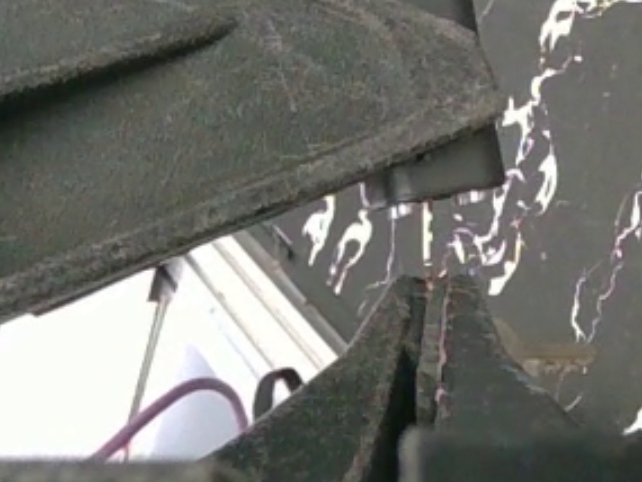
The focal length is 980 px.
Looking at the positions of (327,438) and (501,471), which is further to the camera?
(327,438)

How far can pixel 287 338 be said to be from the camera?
638mm

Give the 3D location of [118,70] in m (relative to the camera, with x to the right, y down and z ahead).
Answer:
(-0.023, -0.020, 0.119)

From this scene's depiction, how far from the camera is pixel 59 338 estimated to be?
2.506 ft

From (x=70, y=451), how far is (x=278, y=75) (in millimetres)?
740

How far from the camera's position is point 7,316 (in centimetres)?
11.2

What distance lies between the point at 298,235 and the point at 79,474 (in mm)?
593

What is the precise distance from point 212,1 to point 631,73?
0.323 meters

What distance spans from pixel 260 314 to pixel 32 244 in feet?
1.808

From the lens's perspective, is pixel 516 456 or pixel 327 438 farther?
pixel 327 438

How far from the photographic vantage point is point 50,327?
0.756 metres

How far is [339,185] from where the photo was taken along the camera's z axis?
123 mm

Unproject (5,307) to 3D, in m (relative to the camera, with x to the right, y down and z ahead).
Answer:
(-0.033, 0.007, 0.111)

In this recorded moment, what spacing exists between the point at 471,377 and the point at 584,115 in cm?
35.4

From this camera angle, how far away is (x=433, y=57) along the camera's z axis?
0.406 feet

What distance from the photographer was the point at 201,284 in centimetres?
74.0

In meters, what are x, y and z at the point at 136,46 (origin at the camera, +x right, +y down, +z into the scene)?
(-0.021, -0.023, 0.118)

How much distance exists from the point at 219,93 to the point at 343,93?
0.015 metres

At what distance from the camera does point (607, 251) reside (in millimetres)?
417

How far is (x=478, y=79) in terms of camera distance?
125mm
